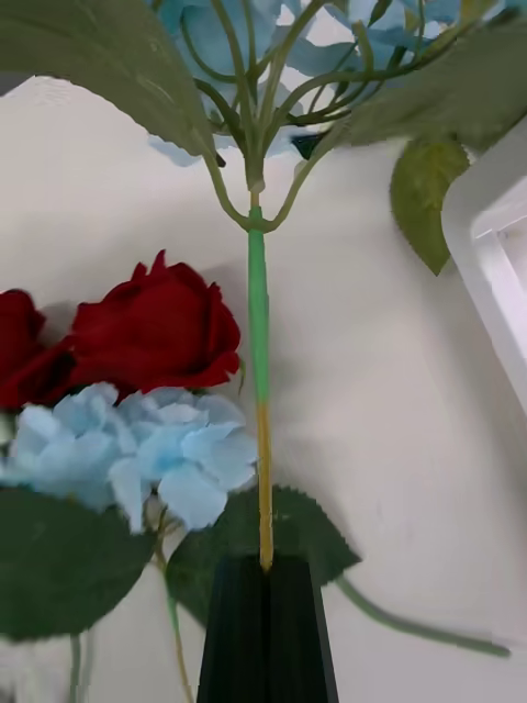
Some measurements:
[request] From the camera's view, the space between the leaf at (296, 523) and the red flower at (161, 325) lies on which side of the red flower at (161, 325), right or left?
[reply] right
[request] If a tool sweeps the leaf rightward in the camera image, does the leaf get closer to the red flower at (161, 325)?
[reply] no
